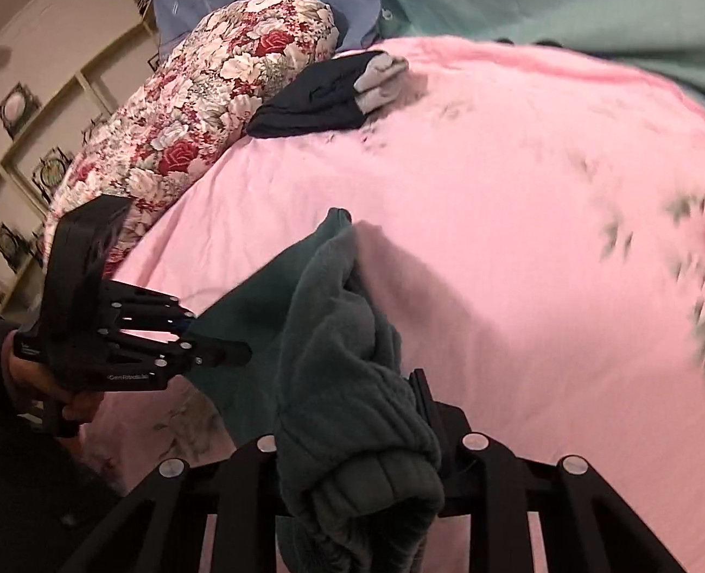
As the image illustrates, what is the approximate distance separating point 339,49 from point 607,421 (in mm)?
704

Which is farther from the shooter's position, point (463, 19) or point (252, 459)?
point (463, 19)

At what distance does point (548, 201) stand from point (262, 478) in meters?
0.276

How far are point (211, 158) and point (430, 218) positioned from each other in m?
0.439

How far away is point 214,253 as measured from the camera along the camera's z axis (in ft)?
1.208

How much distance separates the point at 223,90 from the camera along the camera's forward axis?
1.563 feet

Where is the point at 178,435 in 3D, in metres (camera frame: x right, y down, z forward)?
(-0.152, 0.126, 0.239)

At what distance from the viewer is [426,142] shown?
333mm

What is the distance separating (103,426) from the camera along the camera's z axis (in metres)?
0.275

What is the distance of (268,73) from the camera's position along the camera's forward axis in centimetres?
49.7

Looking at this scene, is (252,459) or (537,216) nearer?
(252,459)

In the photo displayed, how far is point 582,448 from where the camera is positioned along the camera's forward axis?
140mm

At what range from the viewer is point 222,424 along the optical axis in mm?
230

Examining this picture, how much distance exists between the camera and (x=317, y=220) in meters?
0.329

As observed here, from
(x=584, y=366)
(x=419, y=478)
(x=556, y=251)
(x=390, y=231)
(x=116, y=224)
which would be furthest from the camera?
(x=390, y=231)

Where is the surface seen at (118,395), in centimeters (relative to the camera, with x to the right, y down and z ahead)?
(-26.6, 11.8, 29.1)

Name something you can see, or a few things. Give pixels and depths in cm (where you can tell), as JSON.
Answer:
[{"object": "floral pillow", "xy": [205, 93], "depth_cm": 47.6}, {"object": "pants", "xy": [335, 229]}]

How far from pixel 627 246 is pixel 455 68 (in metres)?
0.351
